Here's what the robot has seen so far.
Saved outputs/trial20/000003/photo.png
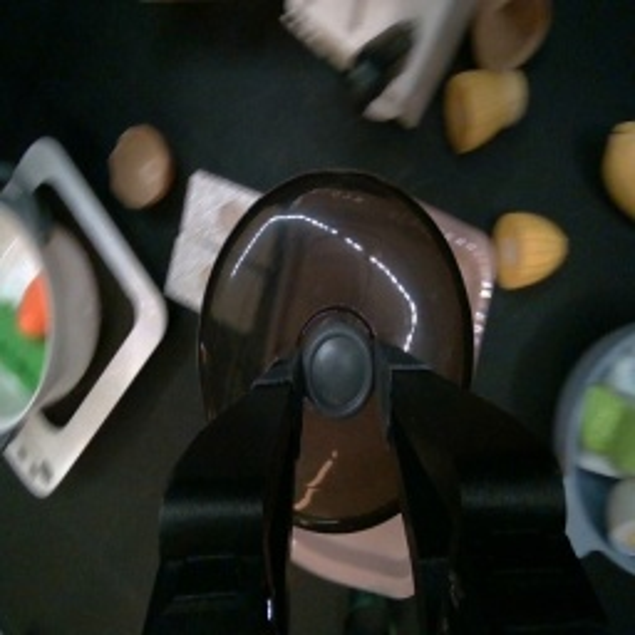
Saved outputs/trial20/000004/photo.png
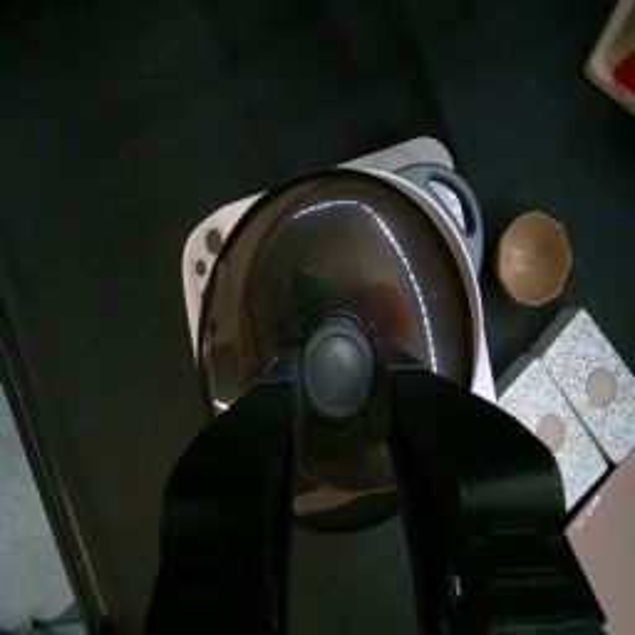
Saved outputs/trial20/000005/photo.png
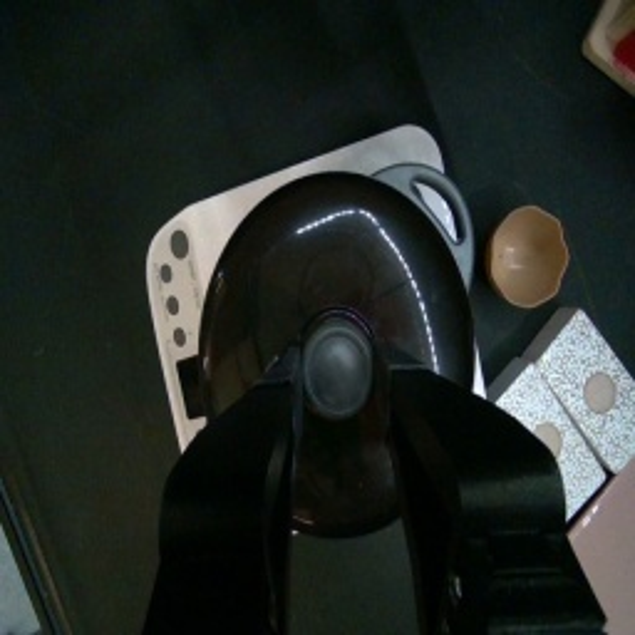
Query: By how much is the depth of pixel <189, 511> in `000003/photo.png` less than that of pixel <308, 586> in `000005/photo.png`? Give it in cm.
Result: 18.1 centimetres
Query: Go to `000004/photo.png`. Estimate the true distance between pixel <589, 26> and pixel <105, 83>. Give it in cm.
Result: 34.5 centimetres
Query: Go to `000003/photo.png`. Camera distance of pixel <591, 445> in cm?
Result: 25.0 centimetres
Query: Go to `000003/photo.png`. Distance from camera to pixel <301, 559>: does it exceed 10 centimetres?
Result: Yes
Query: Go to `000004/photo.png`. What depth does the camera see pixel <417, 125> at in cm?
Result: 27.1 centimetres
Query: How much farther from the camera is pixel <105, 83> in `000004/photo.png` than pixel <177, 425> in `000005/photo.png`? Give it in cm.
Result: 4.3 centimetres
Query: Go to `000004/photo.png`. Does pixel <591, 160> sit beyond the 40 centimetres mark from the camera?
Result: No
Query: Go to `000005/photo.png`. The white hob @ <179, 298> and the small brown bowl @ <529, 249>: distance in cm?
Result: 21.6 centimetres
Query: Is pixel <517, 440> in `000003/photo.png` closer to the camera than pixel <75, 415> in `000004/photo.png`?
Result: Yes
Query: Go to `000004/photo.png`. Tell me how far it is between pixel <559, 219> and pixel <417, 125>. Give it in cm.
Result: 10.8 centimetres
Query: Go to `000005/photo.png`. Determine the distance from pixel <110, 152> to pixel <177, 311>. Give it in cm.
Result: 9.5 centimetres
